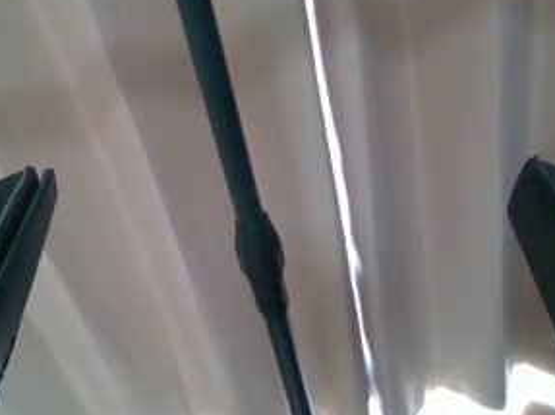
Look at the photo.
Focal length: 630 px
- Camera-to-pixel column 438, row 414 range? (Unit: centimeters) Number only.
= 118.8
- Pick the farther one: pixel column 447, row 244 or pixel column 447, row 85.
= pixel column 447, row 244
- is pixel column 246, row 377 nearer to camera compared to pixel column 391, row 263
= no
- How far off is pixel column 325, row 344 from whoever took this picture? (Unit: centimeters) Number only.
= 101.3
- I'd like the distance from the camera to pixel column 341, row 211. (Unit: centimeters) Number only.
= 84.1
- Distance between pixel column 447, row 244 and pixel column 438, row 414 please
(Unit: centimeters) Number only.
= 42.7
